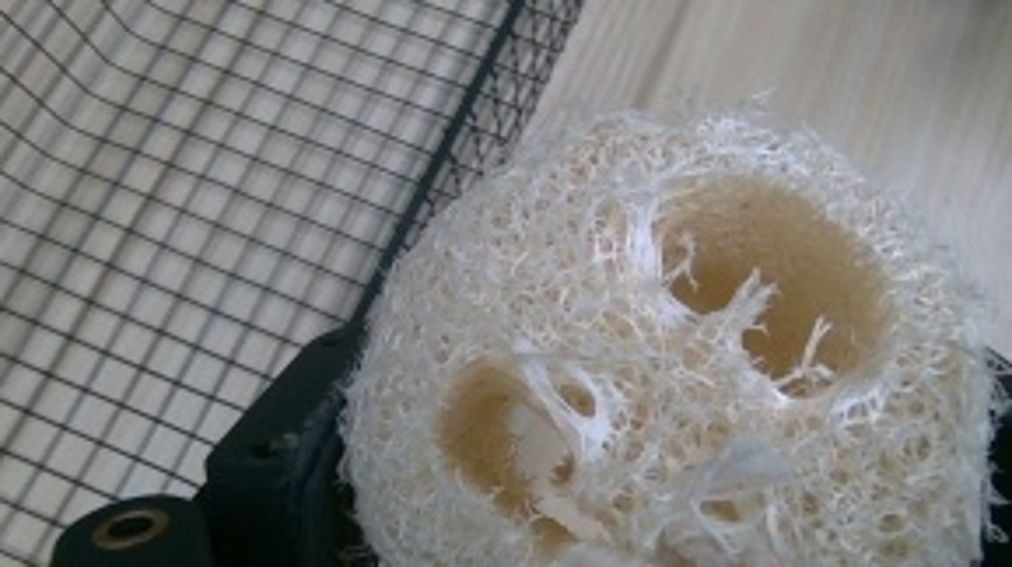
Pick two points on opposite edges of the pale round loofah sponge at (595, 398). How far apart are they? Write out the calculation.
True size ≈ 5.7 cm
Edges: (369, 344), (985, 493)
Apparent size = sqrt((985 - 369)^2 + (493 - 344)^2) = 634 px
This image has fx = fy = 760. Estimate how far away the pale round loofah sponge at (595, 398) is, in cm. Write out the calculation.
Depth = focal length * true size / apparent size = 760 * 5.7 / 634 = 6.8 cm
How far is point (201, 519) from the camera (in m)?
0.066
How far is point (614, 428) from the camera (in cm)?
6.6
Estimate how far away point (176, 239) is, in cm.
25.3
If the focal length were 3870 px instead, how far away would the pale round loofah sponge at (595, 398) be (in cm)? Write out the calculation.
Depth = focal length * true size / apparent size = 3870 * 5.7 / 634 = 34.8 cm
